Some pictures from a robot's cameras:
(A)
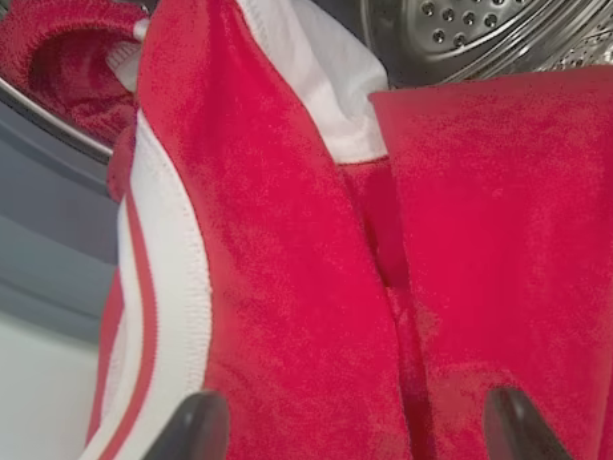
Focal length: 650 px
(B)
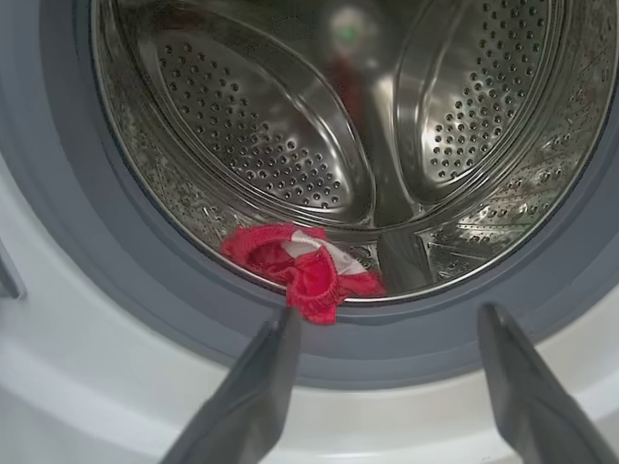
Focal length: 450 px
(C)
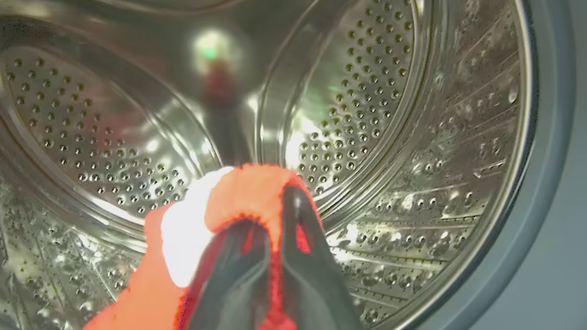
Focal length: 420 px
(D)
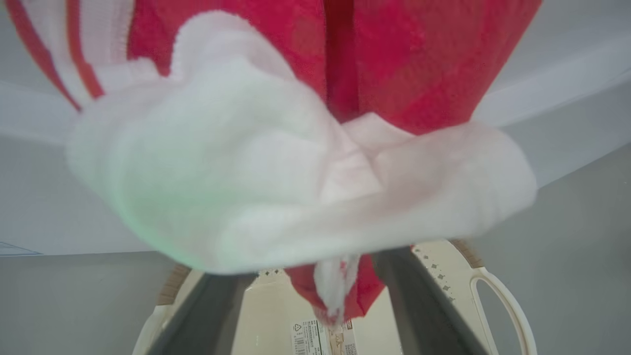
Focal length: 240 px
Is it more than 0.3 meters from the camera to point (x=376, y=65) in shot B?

Yes

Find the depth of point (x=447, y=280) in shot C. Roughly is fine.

Approximately 0.24 meters

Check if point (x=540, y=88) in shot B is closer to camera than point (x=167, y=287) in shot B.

No

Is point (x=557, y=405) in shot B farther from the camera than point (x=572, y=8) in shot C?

No

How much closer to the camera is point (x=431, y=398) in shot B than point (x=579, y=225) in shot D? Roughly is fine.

0.23 meters

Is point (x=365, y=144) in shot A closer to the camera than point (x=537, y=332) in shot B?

Yes

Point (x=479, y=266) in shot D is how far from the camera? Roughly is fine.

Approximately 0.24 meters

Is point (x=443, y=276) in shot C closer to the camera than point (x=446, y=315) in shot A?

No

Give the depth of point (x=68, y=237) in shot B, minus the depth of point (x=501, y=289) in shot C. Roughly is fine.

0.03 meters

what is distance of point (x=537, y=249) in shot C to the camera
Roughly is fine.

Approximately 0.18 meters

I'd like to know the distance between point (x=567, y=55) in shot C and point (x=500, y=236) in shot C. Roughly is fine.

Approximately 0.09 meters

